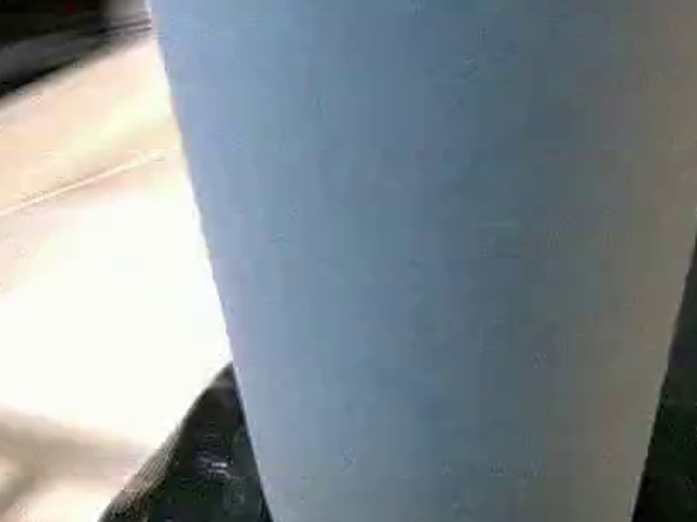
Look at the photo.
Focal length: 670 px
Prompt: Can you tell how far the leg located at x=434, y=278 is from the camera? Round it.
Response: 5 cm.

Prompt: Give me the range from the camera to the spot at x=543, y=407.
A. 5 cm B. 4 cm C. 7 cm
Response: A

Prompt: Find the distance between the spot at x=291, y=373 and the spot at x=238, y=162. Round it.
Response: 2 cm.

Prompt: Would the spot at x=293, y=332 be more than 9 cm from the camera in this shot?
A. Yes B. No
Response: B

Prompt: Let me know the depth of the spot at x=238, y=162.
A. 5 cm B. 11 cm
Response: A

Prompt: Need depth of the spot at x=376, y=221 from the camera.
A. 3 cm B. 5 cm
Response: B

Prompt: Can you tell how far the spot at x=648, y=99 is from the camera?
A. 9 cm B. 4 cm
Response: B

